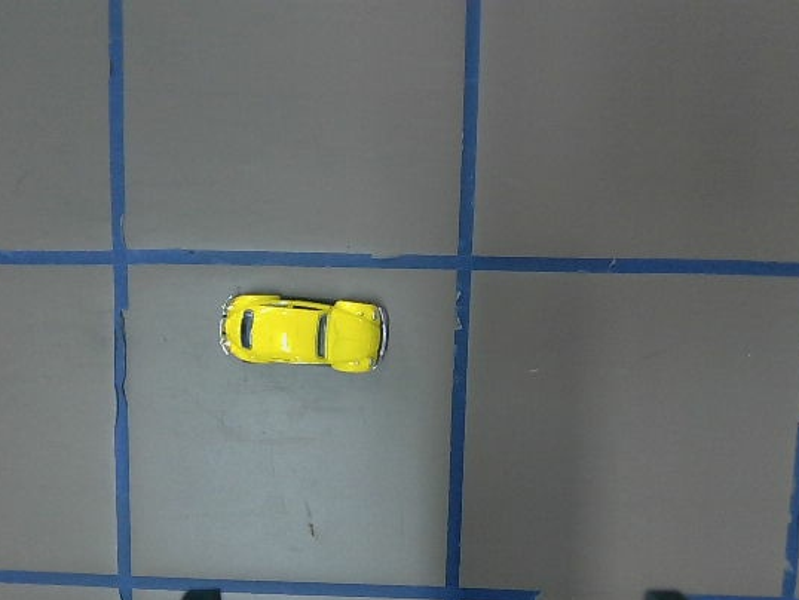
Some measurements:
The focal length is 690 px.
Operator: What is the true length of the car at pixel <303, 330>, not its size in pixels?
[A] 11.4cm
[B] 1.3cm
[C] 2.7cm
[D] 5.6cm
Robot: [A]
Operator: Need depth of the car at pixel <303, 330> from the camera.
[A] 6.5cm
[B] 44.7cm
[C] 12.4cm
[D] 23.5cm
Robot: [B]
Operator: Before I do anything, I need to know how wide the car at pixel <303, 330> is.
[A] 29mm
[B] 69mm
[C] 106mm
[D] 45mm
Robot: [D]
